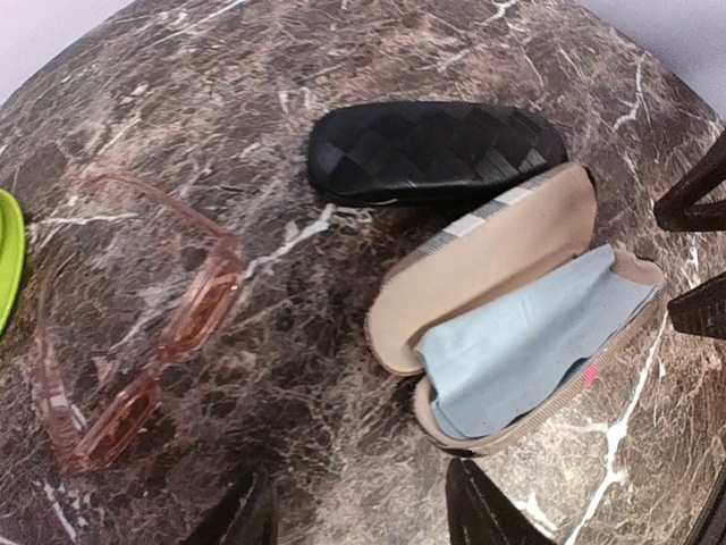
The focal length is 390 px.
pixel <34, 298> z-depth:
0.201 meters
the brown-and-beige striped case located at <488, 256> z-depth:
0.179 meters
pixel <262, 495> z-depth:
0.078 meters
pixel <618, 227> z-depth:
0.228 meters
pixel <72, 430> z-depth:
0.174 meters
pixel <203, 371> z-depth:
0.191 meters
